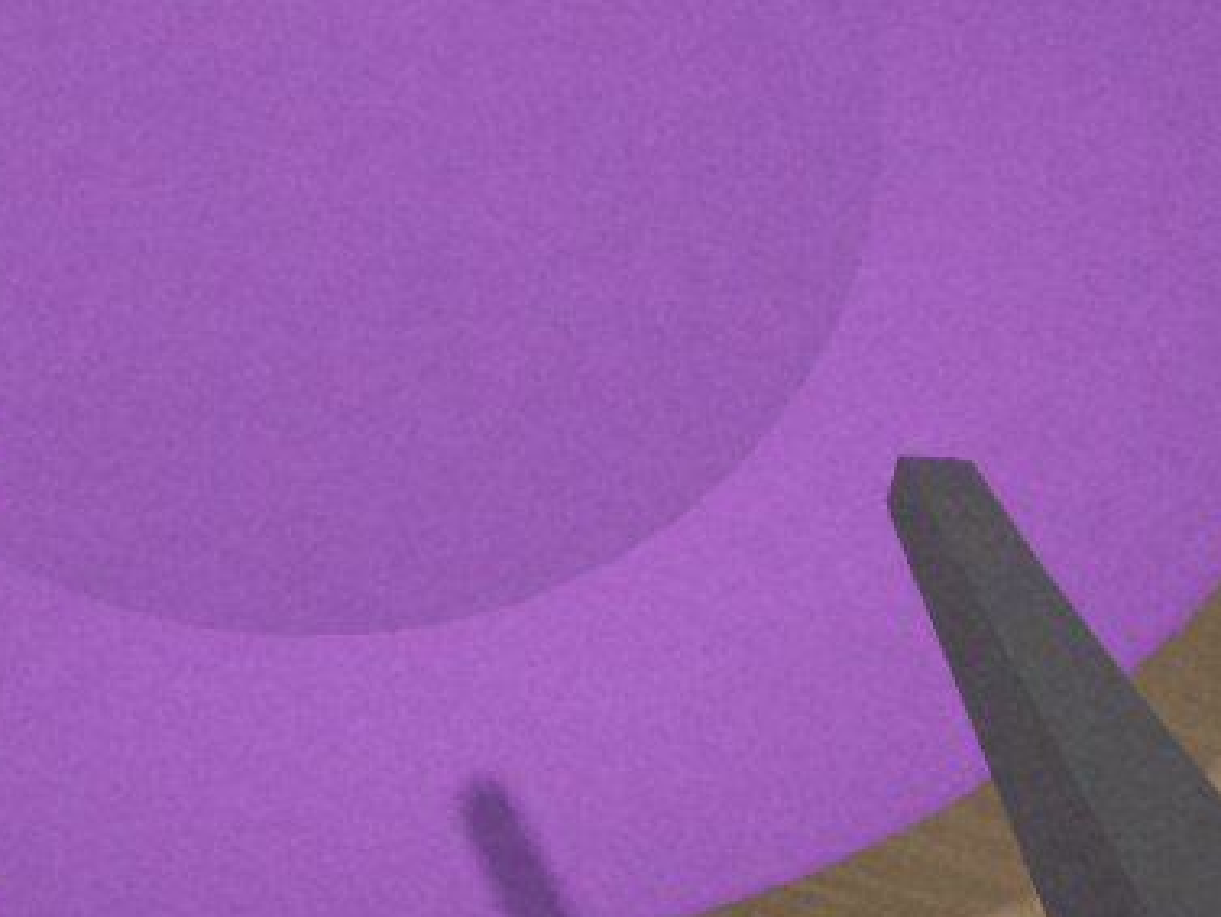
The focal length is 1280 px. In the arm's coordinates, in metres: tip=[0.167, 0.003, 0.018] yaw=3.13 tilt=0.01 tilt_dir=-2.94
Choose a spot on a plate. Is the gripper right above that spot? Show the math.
Plate: pixel (429, 92)
Going straight down, the gripper lands at: (433, 212)
Offset right in the picture ~ -0.001 m
Offset up in the picture ~ 0.015 m
Picture right, in the arm's axes = (cos(yaw), sin(yaw)) = (cos(3.13), sin(3.13)) = (-1.000, 0.012)
Picture up, in the arm's axes = (-sin(yaw), cos(yaw)) = (-0.012, -1.000)
Move = offset right * picture right + offset up * picture up = -0.001 * (-1.000, 0.012) + 0.015 * (-0.012, -1.000) = (0.001, -0.015) m
New position = tip + move = (0.167, 0.003) + (0.001, -0.015) = (0.168, -0.012) m
Distance to move = sqrt(0.001**2 + (-0.015)**2) = 0.015 m
Lined up (within 0.02 m)? 0.015 < 0.02, so yes
